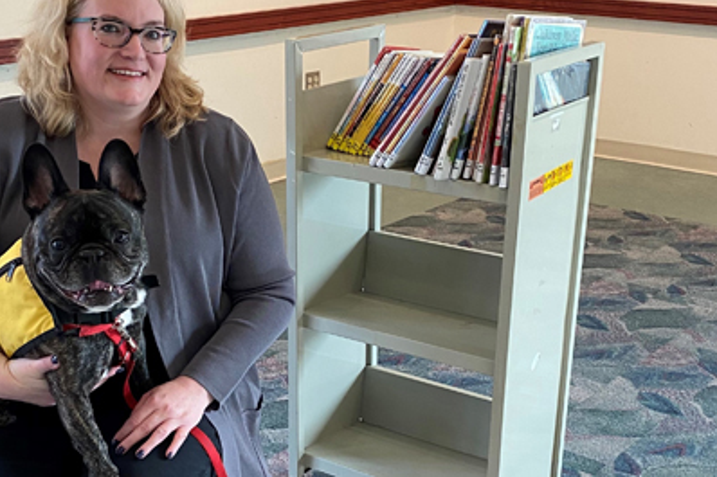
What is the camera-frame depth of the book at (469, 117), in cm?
179.8
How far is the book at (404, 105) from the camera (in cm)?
195.4
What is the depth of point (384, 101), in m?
1.98
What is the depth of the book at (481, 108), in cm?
178.4
